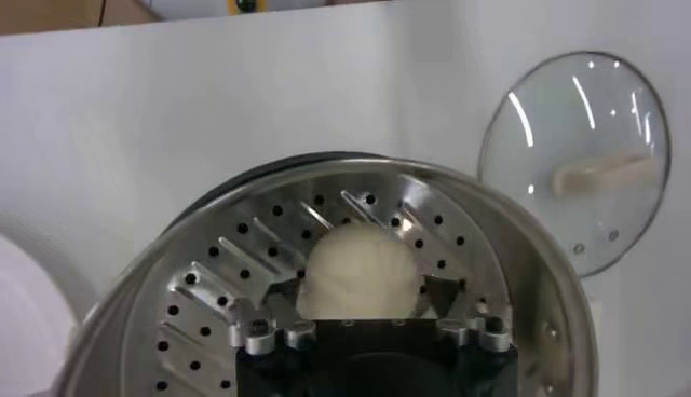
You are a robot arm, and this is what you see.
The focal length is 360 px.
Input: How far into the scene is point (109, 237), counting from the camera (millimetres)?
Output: 343 millimetres
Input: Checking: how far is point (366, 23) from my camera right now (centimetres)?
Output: 37.6 centimetres
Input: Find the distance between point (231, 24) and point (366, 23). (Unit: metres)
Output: 0.138 metres
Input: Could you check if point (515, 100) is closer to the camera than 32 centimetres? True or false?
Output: false
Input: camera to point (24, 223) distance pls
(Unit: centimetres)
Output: 32.5 centimetres
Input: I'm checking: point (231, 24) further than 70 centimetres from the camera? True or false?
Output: false
